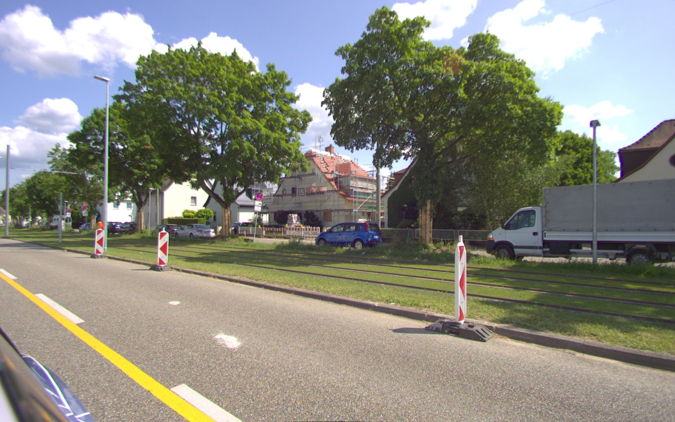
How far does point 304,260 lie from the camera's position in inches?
570

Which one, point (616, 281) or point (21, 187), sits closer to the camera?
point (616, 281)

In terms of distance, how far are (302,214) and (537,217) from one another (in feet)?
98.3

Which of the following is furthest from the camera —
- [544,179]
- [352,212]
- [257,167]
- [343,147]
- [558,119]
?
[352,212]

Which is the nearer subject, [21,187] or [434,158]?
[434,158]

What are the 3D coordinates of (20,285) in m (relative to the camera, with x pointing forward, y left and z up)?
(7.97, 7.08, -1.68)

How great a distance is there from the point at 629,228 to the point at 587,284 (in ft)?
15.4

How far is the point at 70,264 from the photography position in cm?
1266

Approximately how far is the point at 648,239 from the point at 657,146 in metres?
16.4

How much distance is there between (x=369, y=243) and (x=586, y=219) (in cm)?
922

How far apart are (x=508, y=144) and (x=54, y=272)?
52.6 feet

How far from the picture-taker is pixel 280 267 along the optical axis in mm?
12208

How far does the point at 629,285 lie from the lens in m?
8.38

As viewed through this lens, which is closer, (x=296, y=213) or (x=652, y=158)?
(x=652, y=158)

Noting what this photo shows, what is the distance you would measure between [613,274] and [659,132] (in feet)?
67.1

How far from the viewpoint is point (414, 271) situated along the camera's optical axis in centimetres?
1111

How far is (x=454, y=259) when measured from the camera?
13.3 metres

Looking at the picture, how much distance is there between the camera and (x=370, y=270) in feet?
36.6

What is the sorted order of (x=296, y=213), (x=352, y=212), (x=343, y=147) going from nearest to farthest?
(x=343, y=147) → (x=352, y=212) → (x=296, y=213)

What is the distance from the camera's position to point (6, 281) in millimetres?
8934

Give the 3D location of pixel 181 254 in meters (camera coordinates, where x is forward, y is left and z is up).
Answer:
(17.90, 7.71, -2.19)

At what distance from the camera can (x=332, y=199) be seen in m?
37.9

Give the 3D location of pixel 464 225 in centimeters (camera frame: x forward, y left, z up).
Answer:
(2863, -1082, -124)
